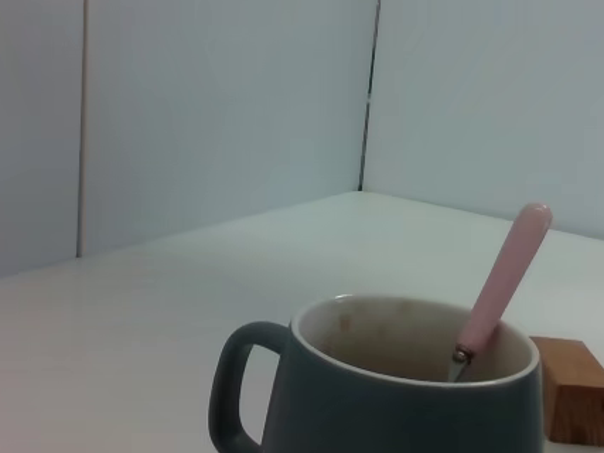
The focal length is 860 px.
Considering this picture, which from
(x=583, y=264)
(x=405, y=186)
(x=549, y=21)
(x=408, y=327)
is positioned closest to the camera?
(x=408, y=327)

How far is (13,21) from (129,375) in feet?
0.785

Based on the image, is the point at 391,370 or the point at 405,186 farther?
the point at 405,186

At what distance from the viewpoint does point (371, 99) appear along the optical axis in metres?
0.961

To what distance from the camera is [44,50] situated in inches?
21.91

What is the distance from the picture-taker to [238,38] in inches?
28.70

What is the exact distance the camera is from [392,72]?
944 millimetres

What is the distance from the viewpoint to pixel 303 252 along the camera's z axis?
2.281 feet

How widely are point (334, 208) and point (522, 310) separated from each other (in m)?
0.301

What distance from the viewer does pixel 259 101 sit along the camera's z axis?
775mm

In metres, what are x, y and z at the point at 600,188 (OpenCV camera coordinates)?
(0.289, -0.037, 0.839)

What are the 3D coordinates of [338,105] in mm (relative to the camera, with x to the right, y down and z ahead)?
(39, -127, 898)

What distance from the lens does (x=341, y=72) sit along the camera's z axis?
2.920 ft

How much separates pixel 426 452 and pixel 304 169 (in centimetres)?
64.4

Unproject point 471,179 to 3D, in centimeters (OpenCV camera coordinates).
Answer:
(17.9, -5.0, 91.0)

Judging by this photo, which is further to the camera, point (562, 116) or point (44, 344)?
point (562, 116)

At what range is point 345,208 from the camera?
0.870m

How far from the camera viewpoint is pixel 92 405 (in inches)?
16.04

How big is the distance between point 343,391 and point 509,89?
2.264ft

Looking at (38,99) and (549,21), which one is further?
(549,21)

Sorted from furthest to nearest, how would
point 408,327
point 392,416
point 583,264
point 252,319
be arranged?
1. point 583,264
2. point 252,319
3. point 408,327
4. point 392,416

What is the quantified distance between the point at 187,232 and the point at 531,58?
391mm

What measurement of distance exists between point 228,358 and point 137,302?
0.817 feet
